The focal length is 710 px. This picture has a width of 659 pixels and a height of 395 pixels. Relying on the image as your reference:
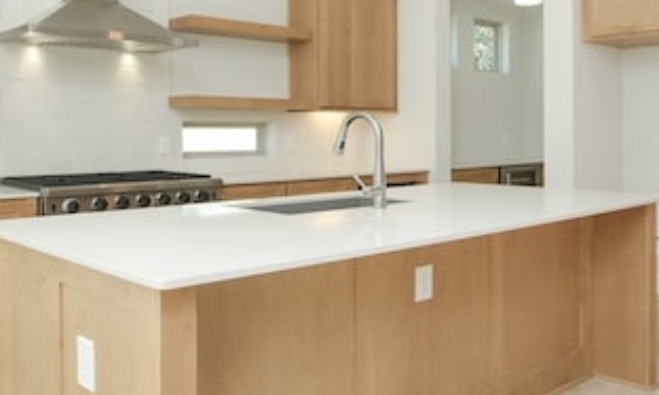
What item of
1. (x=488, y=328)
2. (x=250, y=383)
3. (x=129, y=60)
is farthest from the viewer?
(x=129, y=60)

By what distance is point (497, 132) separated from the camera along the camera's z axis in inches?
308

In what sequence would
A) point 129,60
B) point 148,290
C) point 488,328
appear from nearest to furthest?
point 148,290 < point 488,328 < point 129,60

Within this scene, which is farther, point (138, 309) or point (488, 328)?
point (488, 328)

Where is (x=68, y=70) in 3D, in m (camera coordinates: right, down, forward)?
(-1.51, -0.74, 4.17)

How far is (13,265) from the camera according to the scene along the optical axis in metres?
2.16

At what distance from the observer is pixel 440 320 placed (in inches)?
103

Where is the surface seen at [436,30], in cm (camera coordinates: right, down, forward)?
(82, -128, 532)

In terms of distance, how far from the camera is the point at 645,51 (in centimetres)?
486

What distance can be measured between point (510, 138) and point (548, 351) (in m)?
5.18

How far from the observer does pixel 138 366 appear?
64.8 inches

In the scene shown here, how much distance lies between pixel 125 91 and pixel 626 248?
9.79 feet

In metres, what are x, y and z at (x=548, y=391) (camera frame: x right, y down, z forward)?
(0.94, 0.82, 3.11)

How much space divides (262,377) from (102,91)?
275 cm

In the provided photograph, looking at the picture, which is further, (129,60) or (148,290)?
(129,60)

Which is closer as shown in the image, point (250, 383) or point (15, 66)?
point (250, 383)

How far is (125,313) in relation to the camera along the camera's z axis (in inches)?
65.8

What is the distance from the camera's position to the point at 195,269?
5.07 feet

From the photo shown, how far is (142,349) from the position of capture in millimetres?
1628

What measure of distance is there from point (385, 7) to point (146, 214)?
355 centimetres

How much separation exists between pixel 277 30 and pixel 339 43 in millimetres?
578

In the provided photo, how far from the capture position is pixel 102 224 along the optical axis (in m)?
2.23

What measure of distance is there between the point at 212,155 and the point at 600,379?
283 centimetres
